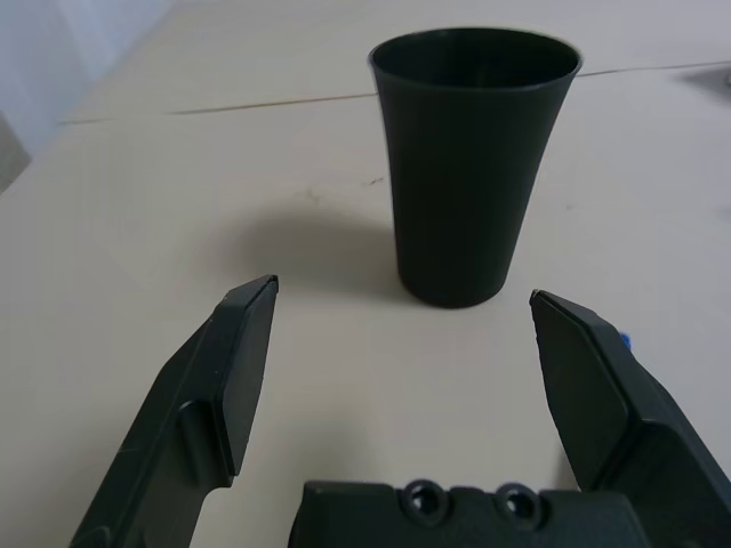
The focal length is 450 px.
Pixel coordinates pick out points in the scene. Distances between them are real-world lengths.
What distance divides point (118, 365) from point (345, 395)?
0.119 meters

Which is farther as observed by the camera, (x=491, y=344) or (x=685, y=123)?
(x=685, y=123)

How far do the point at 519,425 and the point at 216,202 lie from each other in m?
0.249

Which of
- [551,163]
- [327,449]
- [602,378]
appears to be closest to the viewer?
[602,378]

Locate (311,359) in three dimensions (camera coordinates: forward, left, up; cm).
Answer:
(22.2, 2.6, -4.0)

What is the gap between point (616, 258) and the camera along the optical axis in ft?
0.820

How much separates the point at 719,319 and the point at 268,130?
0.351 meters

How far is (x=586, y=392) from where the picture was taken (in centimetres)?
9.1

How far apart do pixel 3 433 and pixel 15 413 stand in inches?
0.40

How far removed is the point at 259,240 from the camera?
29.1cm

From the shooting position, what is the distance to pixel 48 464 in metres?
0.190

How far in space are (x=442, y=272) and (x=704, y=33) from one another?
0.526 m

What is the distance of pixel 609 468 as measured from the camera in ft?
0.269

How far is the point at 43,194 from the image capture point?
0.358 metres

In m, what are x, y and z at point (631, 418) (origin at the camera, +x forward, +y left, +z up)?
(0.076, -0.046, -0.024)

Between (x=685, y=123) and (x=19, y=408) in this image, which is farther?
(x=685, y=123)

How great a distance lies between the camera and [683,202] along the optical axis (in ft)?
0.930

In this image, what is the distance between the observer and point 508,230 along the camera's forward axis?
0.212m

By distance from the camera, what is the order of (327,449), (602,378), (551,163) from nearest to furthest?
1. (602,378)
2. (327,449)
3. (551,163)

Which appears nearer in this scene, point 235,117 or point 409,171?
point 409,171

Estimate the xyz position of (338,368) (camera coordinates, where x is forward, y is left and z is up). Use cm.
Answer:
(21.7, 1.3, -4.3)

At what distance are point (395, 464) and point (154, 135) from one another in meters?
0.371

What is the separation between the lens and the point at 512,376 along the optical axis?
20.6cm
